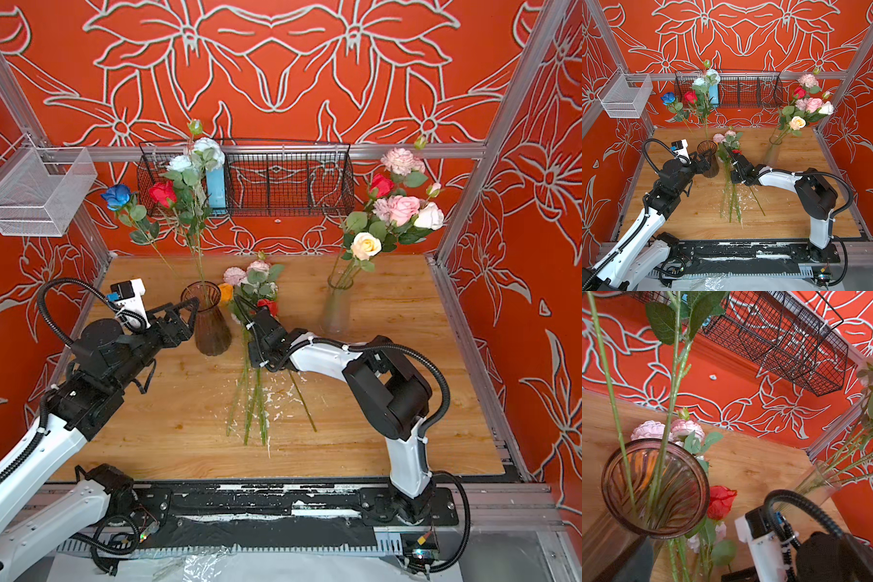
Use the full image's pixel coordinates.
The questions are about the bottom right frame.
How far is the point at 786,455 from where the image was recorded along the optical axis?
2.645 ft

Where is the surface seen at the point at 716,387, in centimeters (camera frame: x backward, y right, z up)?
(-62.6, -2.8, 13.5)

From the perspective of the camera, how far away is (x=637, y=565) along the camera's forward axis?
0.09m

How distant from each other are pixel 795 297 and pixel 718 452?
409 millimetres

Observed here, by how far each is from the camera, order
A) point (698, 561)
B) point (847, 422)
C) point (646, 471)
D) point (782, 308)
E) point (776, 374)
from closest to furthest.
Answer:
point (646, 471) → point (698, 561) → point (782, 308) → point (776, 374) → point (847, 422)

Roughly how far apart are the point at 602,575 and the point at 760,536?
0.747 ft

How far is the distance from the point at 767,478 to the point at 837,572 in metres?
0.48

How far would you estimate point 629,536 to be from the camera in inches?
8.25

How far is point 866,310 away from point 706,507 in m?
0.65

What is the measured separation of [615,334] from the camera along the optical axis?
470 mm

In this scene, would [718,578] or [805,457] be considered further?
[805,457]

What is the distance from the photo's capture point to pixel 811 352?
56.9 cm

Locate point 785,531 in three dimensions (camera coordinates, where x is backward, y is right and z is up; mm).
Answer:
(-268, 72, -107)

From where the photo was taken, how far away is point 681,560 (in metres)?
0.39

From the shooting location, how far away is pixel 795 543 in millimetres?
269

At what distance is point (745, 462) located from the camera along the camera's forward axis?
2.162ft

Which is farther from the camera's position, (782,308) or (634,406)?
(634,406)

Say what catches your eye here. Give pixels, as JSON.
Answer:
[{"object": "brown glass vase", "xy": [656, 487]}]
